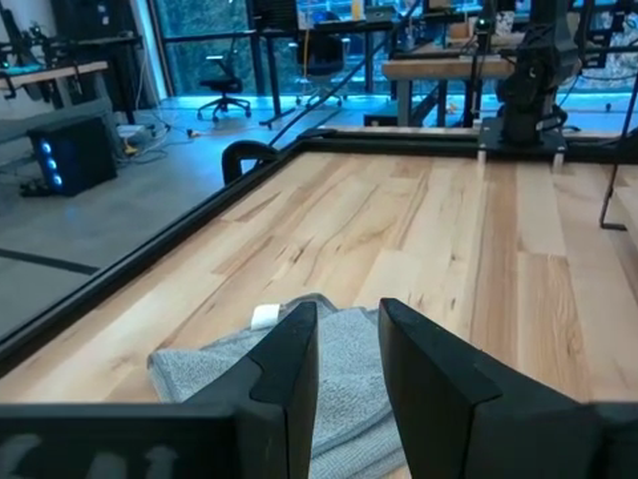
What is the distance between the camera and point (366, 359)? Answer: approximately 0.30 m
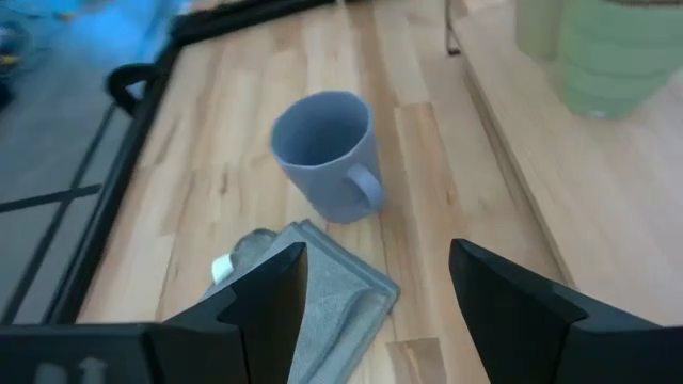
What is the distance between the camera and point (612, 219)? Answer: approximately 0.24 m
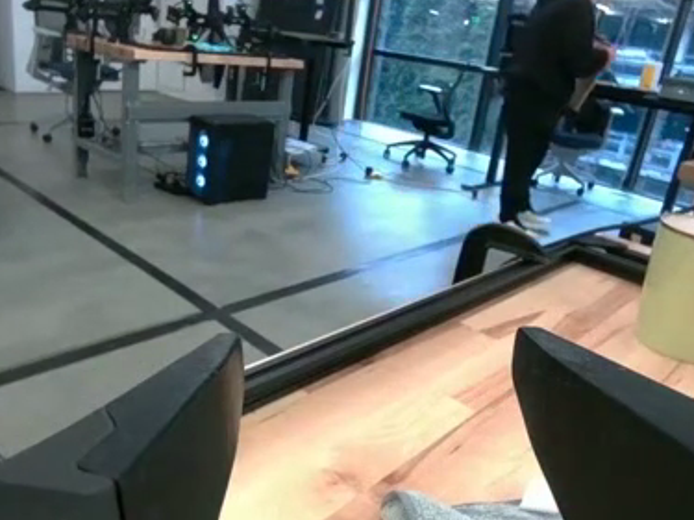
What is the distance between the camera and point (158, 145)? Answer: approximately 3.67 m
